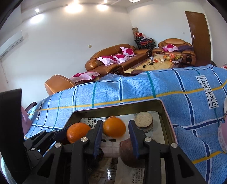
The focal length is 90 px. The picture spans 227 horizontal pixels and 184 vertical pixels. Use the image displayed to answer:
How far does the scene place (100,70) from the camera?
1927 millimetres

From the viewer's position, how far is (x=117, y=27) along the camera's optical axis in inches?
111.29

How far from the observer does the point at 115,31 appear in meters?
2.846

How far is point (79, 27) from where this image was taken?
1996 mm

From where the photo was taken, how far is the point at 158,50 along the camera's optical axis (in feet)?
8.335

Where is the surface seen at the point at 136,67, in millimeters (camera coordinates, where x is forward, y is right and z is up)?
(1439, 380, 407)

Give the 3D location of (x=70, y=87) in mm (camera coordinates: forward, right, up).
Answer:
(985, -512, 60)

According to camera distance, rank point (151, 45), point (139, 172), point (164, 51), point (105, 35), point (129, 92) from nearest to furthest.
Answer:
1. point (139, 172)
2. point (129, 92)
3. point (164, 51)
4. point (105, 35)
5. point (151, 45)

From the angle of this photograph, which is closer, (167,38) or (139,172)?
(139,172)

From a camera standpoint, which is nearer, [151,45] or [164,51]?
[164,51]

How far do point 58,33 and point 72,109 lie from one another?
251.3 centimetres

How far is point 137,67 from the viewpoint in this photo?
4.728 feet

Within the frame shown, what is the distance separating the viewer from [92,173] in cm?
10.2

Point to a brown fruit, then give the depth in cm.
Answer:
(128, 150), 9.1 cm

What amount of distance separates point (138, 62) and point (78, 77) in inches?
68.03

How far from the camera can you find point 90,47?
93.61 inches

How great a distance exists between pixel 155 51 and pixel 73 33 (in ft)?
8.611

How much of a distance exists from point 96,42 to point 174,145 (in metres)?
2.955
